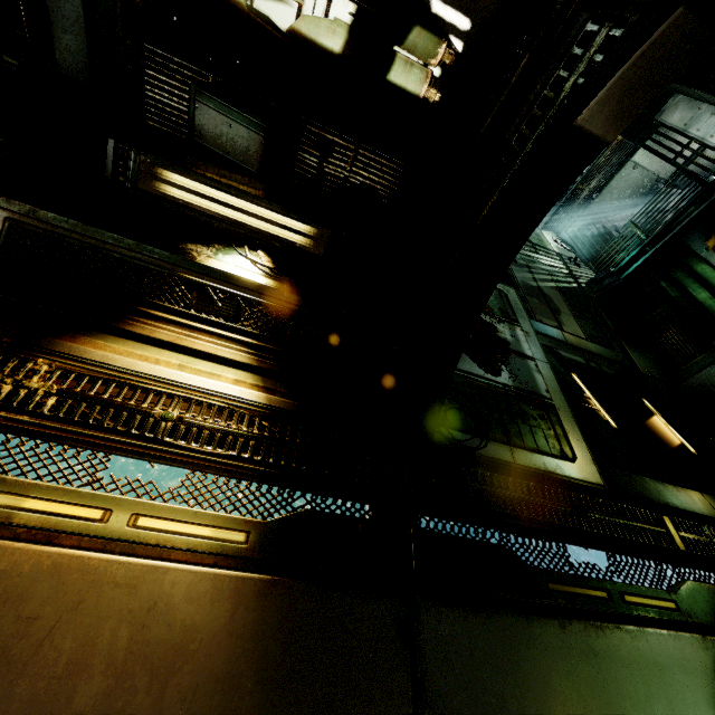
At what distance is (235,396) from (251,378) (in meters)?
0.25

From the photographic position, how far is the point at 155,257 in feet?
9.28

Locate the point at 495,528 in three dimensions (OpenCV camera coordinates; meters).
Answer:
(1.13, 1.40, 2.92)

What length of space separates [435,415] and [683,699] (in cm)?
261

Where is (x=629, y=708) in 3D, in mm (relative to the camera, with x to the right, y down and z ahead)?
(1797, 2321, 2361)

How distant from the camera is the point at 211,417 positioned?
2.54m

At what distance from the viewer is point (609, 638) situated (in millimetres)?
2631

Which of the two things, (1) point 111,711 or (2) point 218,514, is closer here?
(1) point 111,711

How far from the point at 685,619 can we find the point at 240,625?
3.57m

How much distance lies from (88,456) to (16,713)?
44.8 inches

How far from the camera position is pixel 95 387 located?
7.77 ft

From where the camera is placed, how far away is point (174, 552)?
1.97m

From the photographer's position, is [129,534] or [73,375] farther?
[73,375]

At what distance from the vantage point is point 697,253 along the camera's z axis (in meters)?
8.16

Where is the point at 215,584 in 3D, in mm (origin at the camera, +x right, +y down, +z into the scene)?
(-777, 1240, 1949)

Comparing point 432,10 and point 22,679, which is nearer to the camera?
point 22,679

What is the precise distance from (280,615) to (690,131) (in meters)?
13.6

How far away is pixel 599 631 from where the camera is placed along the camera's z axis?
263cm

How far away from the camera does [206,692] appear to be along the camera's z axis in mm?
1677

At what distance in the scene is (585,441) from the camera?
13.4 ft

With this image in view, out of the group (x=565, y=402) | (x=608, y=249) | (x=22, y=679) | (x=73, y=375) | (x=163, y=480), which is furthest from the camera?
(x=608, y=249)

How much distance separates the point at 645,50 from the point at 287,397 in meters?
2.90

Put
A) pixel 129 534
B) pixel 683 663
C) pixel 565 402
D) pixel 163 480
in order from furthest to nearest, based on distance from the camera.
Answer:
pixel 565 402 → pixel 163 480 → pixel 683 663 → pixel 129 534
